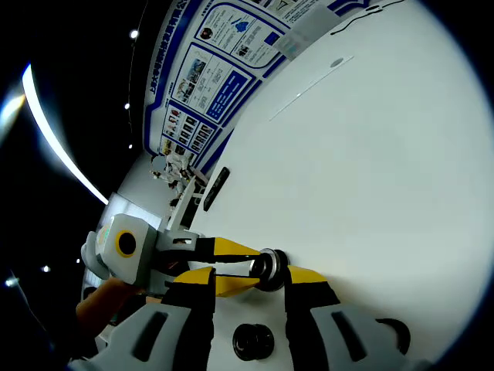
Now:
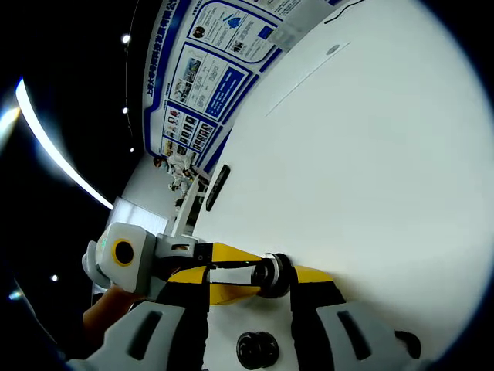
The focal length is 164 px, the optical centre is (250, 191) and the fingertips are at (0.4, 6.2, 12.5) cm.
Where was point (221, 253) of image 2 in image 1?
[222, 247]
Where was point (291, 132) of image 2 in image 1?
[293, 139]
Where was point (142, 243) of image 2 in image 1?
[144, 235]
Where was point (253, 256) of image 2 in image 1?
[253, 250]
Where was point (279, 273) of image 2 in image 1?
[277, 267]
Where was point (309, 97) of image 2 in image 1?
[311, 106]
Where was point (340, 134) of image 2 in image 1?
[339, 144]
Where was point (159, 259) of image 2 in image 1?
[159, 252]
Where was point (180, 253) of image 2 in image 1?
[181, 247]
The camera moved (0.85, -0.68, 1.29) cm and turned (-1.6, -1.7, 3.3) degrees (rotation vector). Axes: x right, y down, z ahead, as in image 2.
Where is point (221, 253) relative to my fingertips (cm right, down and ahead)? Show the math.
Match in image 1: (222, 247)
Lens distortion: too large to triangulate
Depth ≈ 14.5 cm
Right of the camera ≈ -2.7 cm
Down from the camera ≈ 5.9 cm
Offset = (right, down, depth) - fingertips = (-2.7, 5.9, 14.5) - (0.4, 6.2, 12.5) = (-3.1, -0.3, 2.0) cm
Between the fingers? no
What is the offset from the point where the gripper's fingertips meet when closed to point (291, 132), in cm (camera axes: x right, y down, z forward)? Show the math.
Match in image 1: (293, 139)
Lens distortion: small
Corrected for the turn = (293, 139) rotated by (1.6, 1.7, -3.3) degrees = (295, 131)
Parallax in x = 295 - 291 = 4 px, too small to triangulate
Depth ≈ 24.2 cm
Right of the camera ≈ 6.5 cm
Down from the camera ≈ -9.3 cm
Offset = (right, down, depth) - fingertips = (6.5, -9.3, 24.2) - (0.4, 6.2, 12.5) = (6.1, -15.5, 11.7) cm
Between the fingers? no
